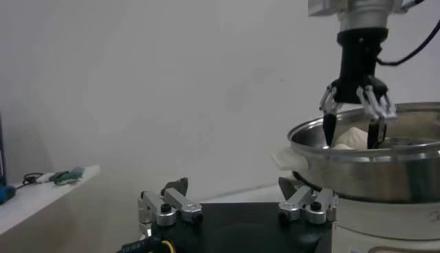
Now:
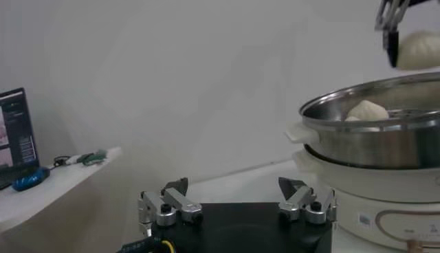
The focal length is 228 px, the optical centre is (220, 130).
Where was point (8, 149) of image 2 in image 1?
out of view
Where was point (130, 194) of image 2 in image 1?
[107, 216]
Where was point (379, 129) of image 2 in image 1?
[369, 159]
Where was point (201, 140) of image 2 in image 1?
[186, 161]
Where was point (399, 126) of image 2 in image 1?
[389, 158]
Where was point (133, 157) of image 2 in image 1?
[113, 176]
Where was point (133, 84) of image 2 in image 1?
[119, 100]
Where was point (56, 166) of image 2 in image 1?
[24, 184]
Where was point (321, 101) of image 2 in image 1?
[310, 126]
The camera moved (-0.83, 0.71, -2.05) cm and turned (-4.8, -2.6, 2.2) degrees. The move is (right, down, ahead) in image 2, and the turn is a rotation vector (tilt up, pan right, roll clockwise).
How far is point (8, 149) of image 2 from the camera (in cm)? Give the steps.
Same point in image 1: out of view, so can't triangulate
Estimated depth ~ 67.3 cm
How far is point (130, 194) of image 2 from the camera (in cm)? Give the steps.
Same point in image 1: (107, 216)
Lens distortion: small
With the camera's turn undone = (107, 216) rotated by (4.8, 2.6, -2.2) degrees = (125, 197)
Shift in x = 125 - 130 = -5 px, too small to triangulate
Estimated depth ~ 84.2 cm
